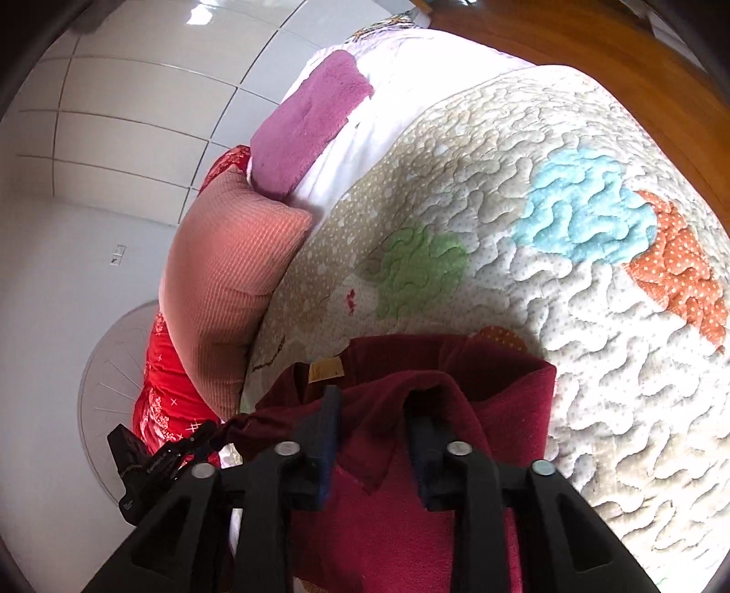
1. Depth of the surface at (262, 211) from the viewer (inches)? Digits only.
13.3
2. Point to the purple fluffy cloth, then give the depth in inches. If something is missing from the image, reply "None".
(310, 119), 15.2 inches
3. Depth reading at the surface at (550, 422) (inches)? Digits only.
4.8
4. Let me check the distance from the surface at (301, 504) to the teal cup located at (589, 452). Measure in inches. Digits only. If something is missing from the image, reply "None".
None
